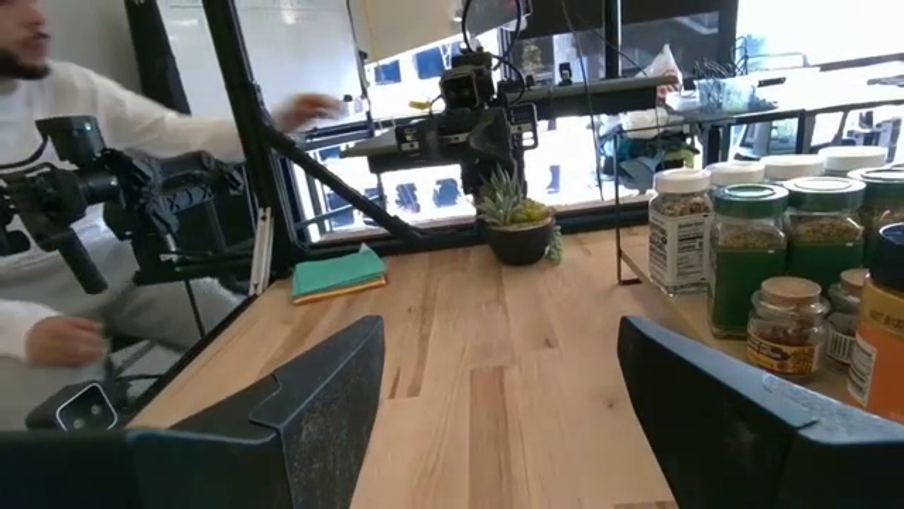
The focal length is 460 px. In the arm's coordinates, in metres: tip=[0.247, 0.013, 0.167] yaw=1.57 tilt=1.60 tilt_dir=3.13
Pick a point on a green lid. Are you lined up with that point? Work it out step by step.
Green lid: pixel (745, 200)
Going straight down, the gripper lands: below the image
Gap right in the image ≈ 0.177 m
Gap up in the image ≈ 0.198 m
Image right, in the arm's axes = (cos(yaw), sin(yaw)) = (cos(1.57), sin(1.57)) = (0.001, 1.000)
Image up, in the arm's axes = (-sin(yaw), cos(yaw)) = (-1.000, 0.001)
Move = gap right × image right + gap up × image up = 0.177 × (0.001, 1.000) + 0.198 × (-1.000, 0.001) = (-0.198, 0.177) m
Goal = tip + move = (0.247, 0.013) + (-0.198, 0.177) = (0.049, 0.190) m
Length of the move = √((-0.198)² + 0.177²) = 0.266 m
Lined up (within 0.02 m)? 0.266 ≥ 0.02, so no
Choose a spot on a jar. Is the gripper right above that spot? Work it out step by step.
Jar: pixel (786, 327)
Going straight down, the gripper lands: below the image
Gap right in the image ≈ 0.176 m
Gap up in the image ≈ 0.146 m
Image right, in the arm's axes = (cos(yaw), sin(yaw)) = (cos(1.57), sin(1.57)) = (0.001, 1.000)
Image up, in the arm's axes = (-sin(yaw), cos(yaw)) = (-1.000, 0.001)
Move = gap right × image right + gap up × image up = 0.176 × (0.001, 1.000) + 0.146 × (-1.000, 0.001) = (-0.146, 0.176) m
Goal = tip + move = (0.247, 0.013) + (-0.146, 0.176) = (0.101, 0.189) m
Length of the move = √((-0.146)² + 0.176²) = 0.229 m
Lined up (within 0.02 m)? 0.229 ≥ 0.02, so no
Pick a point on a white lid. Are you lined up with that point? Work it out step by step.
White lid: pixel (682, 181)
Going straight down, the gripper lands: below the image
Gap right in the image ≈ 0.173 m
Gap up in the image ≈ 0.279 m
Image right, in the arm's axes = (cos(yaw), sin(yaw)) = (cos(1.57), sin(1.57)) = (0.001, 1.000)
Image up, in the arm's axes = (-sin(yaw), cos(yaw)) = (-1.000, 0.001)
Move = gap right × image right + gap up × image up = 0.173 × (0.001, 1.000) + 0.279 × (-1.000, 0.001) = (-0.279, 0.173) m
Goal = tip + move = (0.247, 0.013) + (-0.279, 0.173) = (-0.032, 0.186) m
Length of the move = √((-0.279)² + 0.173²) = 0.328 m
Lined up (within 0.02 m)? 0.328 ≥ 0.02, so no
